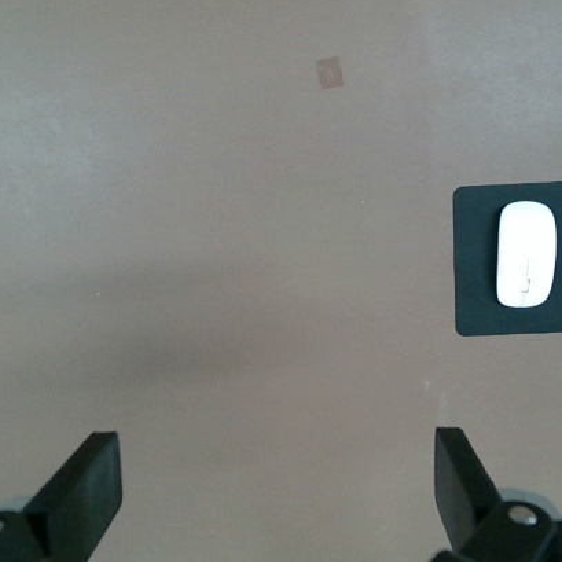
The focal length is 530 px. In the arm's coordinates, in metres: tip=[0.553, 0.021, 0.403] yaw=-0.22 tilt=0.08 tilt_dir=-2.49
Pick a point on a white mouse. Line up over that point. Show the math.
White mouse: pixel (526, 224)
Spot straight below the gripper: (323, 239)
Gap right in the image ≈ 0.209 m
Gap up in the image ≈ 0.015 m
Image right, in the arm's axes = (cos(yaw), sin(yaw)) = (cos(-0.22), sin(-0.22)) = (0.976, -0.218)
Image up, in the arm's axes = (-sin(yaw), cos(yaw)) = (0.218, 0.976)
Move = gap right × image right + gap up × image up = 0.209 × (0.976, -0.218) + 0.015 × (0.218, 0.976) = (0.207, -0.031) m
Target = tip + move = (0.553, 0.021) + (0.207, -0.031) = (0.760, -0.010) m
Distance to move = √(0.207² + (-0.031)²) = 0.209 m
Lined up before moving (within 0.02 m)? 0.209 ≥ 0.02, so no
